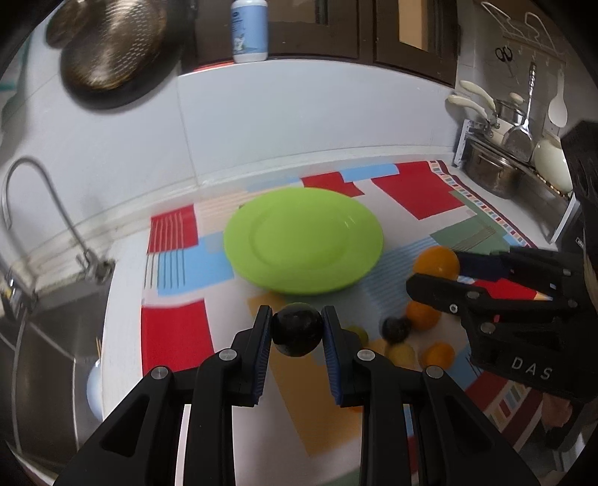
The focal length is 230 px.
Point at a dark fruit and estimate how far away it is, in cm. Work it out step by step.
Location: (298, 326)
Endpoints: (274, 344), (320, 314)
Size in pixels = √((320 - 274)² + (344 - 314)²) = 55 px
Physical size ≈ 2.7 cm
Distance = focal length × physical size / size in pixels = 230 × 2.7 / 55 = 11.3 cm
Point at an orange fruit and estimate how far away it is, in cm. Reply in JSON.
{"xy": [422, 316], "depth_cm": 19.8}
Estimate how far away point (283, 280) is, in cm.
25.5
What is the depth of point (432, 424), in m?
0.045
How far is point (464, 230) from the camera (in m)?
0.339
